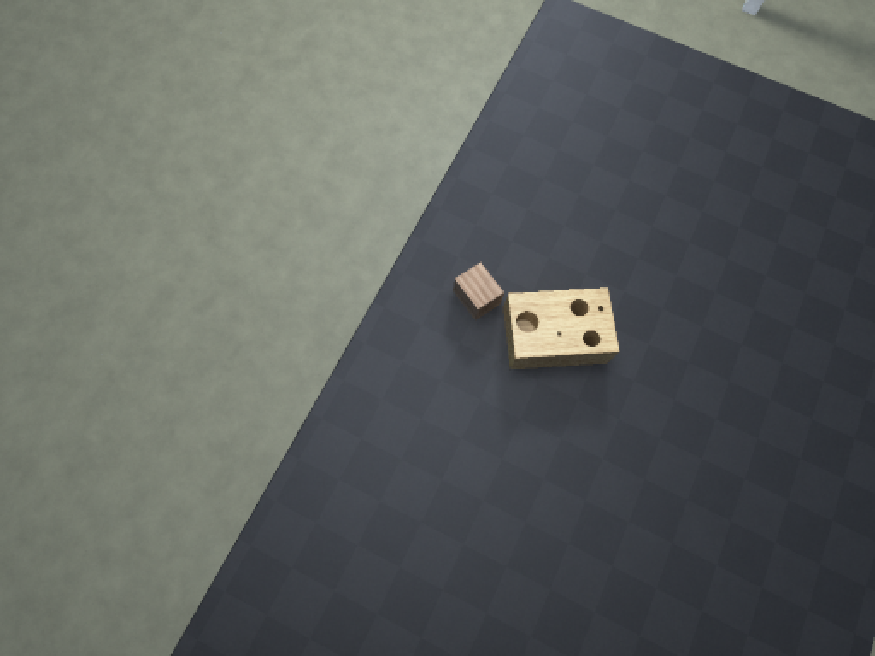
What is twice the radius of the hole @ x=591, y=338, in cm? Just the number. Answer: 2.2
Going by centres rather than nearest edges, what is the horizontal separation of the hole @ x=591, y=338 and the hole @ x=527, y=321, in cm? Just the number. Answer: 8.1
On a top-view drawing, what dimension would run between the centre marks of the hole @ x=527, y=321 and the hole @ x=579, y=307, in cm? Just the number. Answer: 6.9
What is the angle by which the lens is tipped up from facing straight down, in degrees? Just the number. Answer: 19
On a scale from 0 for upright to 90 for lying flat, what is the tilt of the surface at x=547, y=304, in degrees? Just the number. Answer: 90
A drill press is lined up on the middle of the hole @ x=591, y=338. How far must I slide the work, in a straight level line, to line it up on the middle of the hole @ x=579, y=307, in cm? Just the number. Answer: 4.2
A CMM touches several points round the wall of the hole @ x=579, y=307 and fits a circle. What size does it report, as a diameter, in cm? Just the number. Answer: 2.3
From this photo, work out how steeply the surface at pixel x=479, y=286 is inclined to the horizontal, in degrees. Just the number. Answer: 0
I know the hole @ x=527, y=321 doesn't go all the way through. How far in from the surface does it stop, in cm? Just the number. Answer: 3.2
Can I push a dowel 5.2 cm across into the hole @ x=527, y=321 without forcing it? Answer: No
